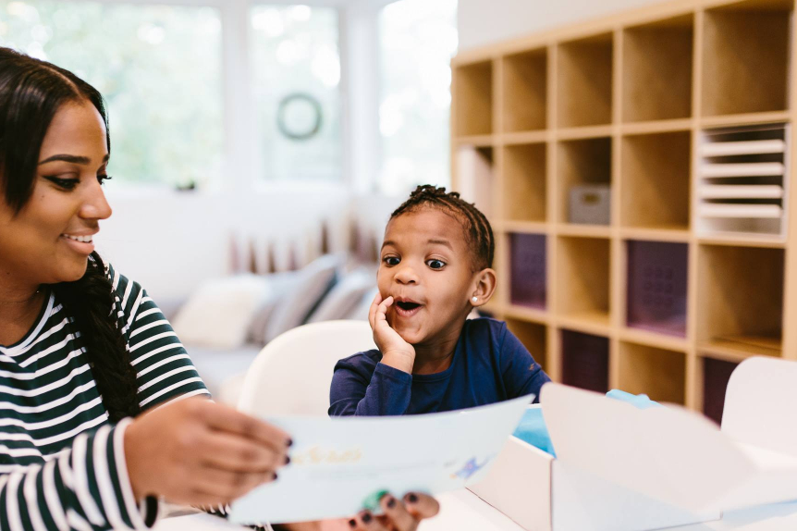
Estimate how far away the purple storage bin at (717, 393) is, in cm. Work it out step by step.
Edges: (723, 360), (707, 417)
Physical span ≈ 16.6 cm
Apparent span = √((723 - 707)² + (417 - 360)²) = 59 px
Focal length ≈ 790 px
Depth = focal length · physical span / apparent span = 790 · 16.6 / 59 = 222.3 cm
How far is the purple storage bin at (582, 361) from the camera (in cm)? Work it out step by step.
Edges: (585, 333), (585, 389)
Physical span ≈ 19.4 cm
Apparent span = 389 - 333 = 56 px
Depth = focal length · physical span / apparent span = 790 · 19.4 / 56 = 273.7 cm
